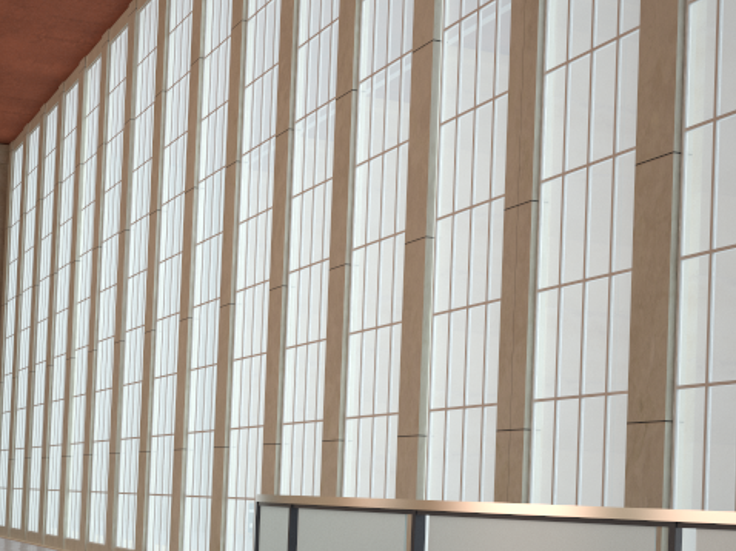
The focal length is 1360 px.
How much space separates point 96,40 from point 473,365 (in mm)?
29191

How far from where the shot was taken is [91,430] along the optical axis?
4456 centimetres

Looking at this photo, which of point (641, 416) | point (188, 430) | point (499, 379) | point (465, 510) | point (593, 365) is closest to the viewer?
point (465, 510)

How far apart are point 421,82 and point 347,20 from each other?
3933 mm

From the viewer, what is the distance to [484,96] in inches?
924

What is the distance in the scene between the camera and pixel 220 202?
1379 inches

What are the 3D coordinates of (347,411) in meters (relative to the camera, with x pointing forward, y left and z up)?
(26.96, 0.40, -2.69)

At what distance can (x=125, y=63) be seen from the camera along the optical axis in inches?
1766

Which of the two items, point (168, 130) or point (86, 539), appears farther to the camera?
point (86, 539)

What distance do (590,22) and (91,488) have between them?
1120 inches

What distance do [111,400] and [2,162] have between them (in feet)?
75.2

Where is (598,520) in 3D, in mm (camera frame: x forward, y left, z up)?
(9637, -1614, -1725)

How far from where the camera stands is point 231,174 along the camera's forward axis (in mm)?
34056

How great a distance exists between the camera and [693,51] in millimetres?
18690

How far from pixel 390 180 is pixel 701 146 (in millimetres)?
8911

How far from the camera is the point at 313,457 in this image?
92.6ft

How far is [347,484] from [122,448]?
16429mm

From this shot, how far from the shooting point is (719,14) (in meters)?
18.3

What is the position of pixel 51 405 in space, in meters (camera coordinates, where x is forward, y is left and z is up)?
(50.57, 11.94, -4.85)

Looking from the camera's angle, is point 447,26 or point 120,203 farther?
point 120,203

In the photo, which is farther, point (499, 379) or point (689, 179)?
point (499, 379)

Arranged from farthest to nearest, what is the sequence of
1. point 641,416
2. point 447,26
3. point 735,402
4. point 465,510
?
point 447,26, point 641,416, point 735,402, point 465,510

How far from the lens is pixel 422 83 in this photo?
25.2 m
